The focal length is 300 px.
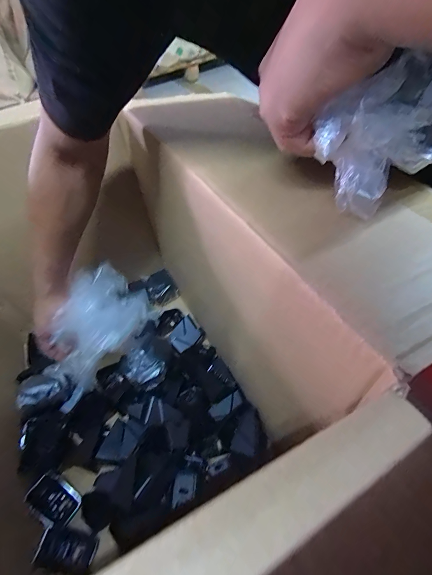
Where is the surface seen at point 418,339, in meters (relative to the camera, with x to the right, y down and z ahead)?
(0.110, 0.029, 0.164)

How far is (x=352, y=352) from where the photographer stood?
16.9 centimetres

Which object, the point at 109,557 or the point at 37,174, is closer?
the point at 37,174

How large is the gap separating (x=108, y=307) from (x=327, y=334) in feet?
1.397

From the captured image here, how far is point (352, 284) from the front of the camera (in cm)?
18.5

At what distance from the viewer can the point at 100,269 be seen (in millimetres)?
526

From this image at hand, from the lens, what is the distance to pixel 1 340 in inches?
24.16

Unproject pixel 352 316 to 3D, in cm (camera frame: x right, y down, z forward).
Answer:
(7.7, 1.6, 16.9)

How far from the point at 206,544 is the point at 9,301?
63.1cm

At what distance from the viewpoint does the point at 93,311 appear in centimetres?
50.7

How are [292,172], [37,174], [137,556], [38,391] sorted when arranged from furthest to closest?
1. [38,391]
2. [37,174]
3. [292,172]
4. [137,556]

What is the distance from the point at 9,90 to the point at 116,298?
2.442 metres

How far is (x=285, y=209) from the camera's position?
23.6 cm

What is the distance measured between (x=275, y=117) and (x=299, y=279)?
10.0 cm

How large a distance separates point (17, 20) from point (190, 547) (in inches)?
99.80

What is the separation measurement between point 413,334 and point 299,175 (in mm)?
184

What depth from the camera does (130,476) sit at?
0.411 metres

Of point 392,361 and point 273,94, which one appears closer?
point 392,361

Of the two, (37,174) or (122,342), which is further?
(122,342)

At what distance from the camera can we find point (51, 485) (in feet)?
1.498

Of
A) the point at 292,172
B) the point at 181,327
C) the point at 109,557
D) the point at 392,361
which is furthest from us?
the point at 181,327

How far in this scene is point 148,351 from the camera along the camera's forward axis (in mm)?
545

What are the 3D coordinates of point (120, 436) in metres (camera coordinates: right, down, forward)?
(-0.152, 0.237, 0.476)
